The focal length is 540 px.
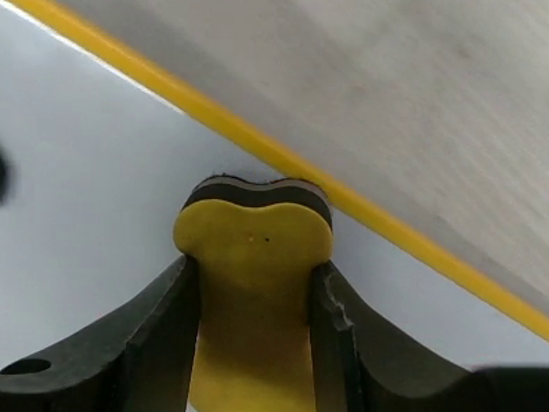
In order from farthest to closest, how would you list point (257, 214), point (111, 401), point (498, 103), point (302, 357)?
point (498, 103) > point (302, 357) > point (257, 214) > point (111, 401)

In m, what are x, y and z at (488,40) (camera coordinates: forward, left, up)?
(0.179, -0.071, 0.055)

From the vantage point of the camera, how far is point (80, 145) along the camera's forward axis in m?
0.147

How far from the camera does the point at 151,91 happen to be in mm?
139

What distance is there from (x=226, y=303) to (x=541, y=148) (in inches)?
4.70

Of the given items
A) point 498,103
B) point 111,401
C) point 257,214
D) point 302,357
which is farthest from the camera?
point 498,103

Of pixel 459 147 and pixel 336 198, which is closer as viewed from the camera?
pixel 336 198

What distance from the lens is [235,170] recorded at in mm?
148

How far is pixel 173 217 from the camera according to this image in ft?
0.517

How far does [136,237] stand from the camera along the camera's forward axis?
16.1 centimetres

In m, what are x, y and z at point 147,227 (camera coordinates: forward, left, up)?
(0.159, 0.037, -0.006)

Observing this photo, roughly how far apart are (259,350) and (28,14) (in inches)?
4.11

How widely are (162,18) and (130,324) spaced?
153mm

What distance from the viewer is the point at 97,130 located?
0.475ft

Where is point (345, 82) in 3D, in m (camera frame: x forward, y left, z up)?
(0.198, -0.026, 0.045)

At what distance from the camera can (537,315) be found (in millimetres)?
192

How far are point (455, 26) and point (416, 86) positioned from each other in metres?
0.023

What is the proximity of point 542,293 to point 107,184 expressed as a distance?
0.508ft

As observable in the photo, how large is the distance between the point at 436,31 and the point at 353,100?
37mm

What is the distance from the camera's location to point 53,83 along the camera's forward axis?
13.8 centimetres

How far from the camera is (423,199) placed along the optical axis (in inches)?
7.87

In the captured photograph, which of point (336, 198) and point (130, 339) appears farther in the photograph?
point (336, 198)

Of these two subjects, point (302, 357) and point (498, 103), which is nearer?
point (302, 357)
